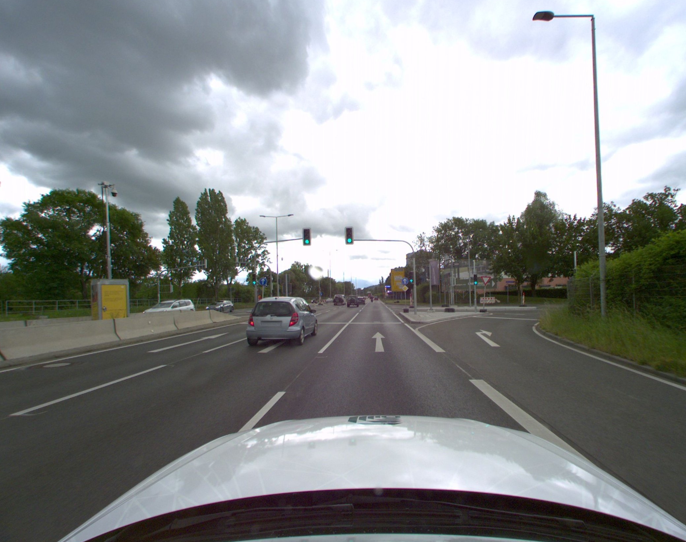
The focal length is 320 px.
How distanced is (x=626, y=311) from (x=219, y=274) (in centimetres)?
5817

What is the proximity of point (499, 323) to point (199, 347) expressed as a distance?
1491 centimetres

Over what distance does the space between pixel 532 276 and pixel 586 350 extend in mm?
50226

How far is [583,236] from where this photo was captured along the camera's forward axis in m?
42.5

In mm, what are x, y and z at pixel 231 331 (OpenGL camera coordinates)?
(-5060, -2776, -15000)

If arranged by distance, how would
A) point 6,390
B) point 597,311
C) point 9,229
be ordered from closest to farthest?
point 6,390, point 597,311, point 9,229

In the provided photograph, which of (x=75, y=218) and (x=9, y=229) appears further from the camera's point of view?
(x=75, y=218)

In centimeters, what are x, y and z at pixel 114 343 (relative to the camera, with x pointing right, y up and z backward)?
(-737, -238, -1095)

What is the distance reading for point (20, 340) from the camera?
28.5ft

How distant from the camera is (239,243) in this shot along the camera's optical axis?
233 feet

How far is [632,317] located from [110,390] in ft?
37.4

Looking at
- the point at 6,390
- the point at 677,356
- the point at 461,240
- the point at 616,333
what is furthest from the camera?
the point at 461,240

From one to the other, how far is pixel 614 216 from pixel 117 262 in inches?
2774

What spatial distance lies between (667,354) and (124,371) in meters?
11.1

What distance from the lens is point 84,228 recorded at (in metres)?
37.5

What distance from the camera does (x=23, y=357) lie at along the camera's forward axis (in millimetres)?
8505

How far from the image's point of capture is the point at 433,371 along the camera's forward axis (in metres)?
6.32

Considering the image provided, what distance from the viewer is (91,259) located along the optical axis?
38157mm

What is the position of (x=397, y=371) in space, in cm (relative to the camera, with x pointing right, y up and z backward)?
(114, -202, -633)

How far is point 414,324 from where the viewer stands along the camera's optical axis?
55.5ft

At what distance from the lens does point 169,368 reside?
726cm

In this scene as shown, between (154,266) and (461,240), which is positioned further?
(461,240)

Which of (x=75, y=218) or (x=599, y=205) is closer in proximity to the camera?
(x=599, y=205)
